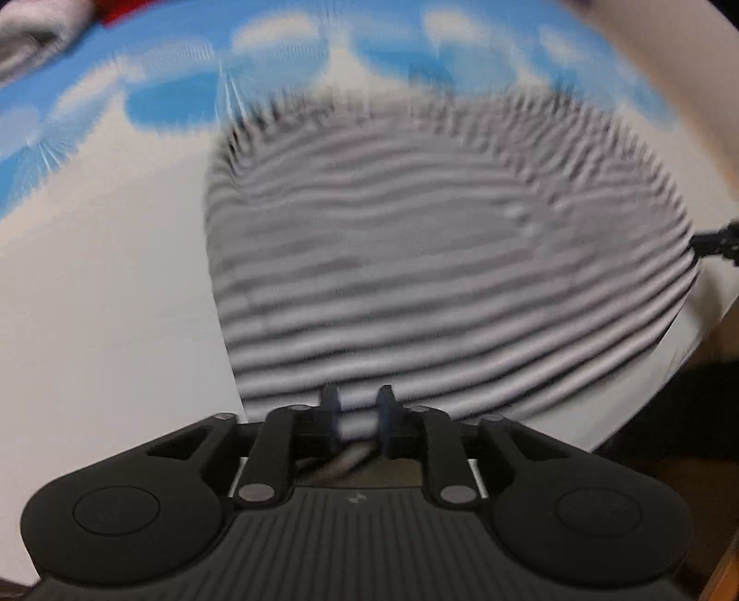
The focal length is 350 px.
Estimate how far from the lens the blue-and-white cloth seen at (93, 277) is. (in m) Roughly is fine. 0.23 metres
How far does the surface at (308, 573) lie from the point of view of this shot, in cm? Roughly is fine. 4 centimetres
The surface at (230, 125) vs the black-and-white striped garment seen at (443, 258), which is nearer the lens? the black-and-white striped garment seen at (443, 258)
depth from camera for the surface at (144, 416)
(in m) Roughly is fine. 0.20 metres
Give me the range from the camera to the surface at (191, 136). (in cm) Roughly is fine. 29 centimetres
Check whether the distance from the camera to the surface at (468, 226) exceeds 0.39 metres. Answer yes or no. no
